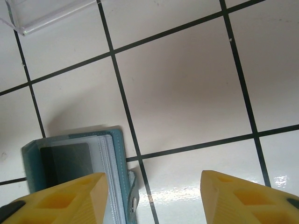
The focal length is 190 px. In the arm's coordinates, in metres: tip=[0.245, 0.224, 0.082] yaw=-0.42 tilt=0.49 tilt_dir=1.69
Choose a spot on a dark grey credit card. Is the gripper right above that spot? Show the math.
Dark grey credit card: at (70, 161)
Spot straight below the gripper: (174, 148)
Gap right in the picture ~ -0.105 m
Gap up in the picture ~ -0.016 m
Picture right, in the arm's axes = (cos(yaw), sin(yaw)) = (cos(-0.42), sin(-0.42)) = (0.913, -0.408)
Picture up, in the arm's axes = (-sin(yaw), cos(yaw)) = (0.408, 0.913)
Move = gap right * picture right + gap up * picture up = -0.105 * (0.913, -0.408) + (-0.016) * (0.408, 0.913) = (-0.102, 0.028) m
New position = tip + move = (0.245, 0.224) + (-0.102, 0.028) = (0.143, 0.252) m
Distance to move = sqrt((-0.102)**2 + 0.028**2) = 0.106 m
Lined up (within 0.02 m)? 0.106 >= 0.02, so no
